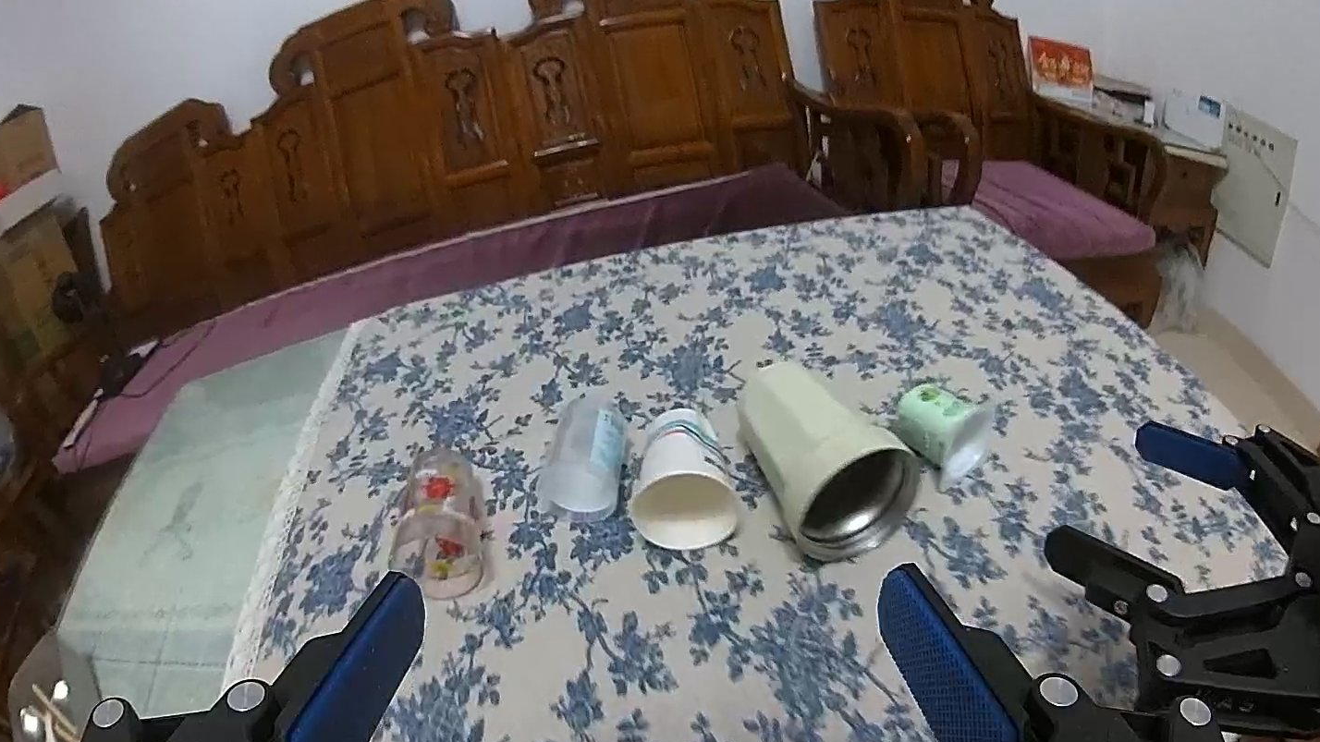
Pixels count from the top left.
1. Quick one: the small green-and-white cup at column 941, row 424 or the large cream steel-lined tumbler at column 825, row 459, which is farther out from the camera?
the small green-and-white cup
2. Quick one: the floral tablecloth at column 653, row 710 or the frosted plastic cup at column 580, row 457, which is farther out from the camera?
the frosted plastic cup
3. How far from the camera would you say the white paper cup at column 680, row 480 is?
about 35.5cm
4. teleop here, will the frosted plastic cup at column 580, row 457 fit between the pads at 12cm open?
yes
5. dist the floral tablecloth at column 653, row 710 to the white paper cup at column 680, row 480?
about 14.3cm
